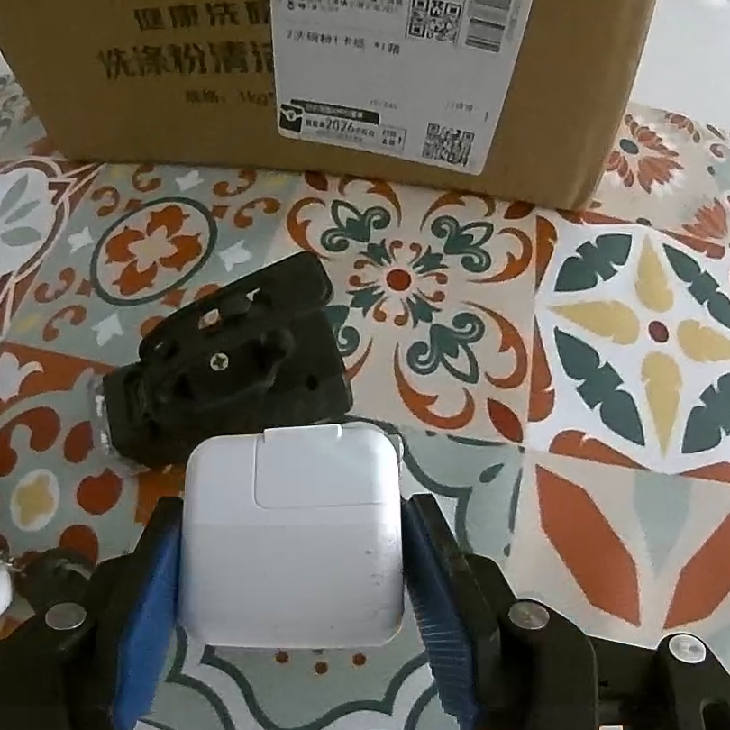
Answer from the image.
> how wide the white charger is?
About 4.1 cm.
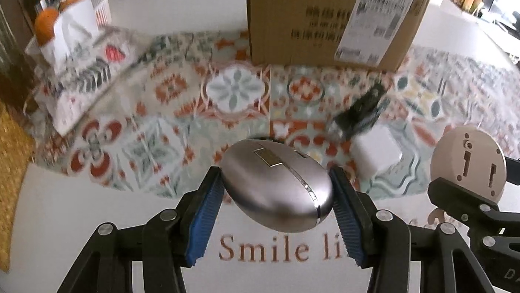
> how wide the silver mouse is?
About 3.8 cm.
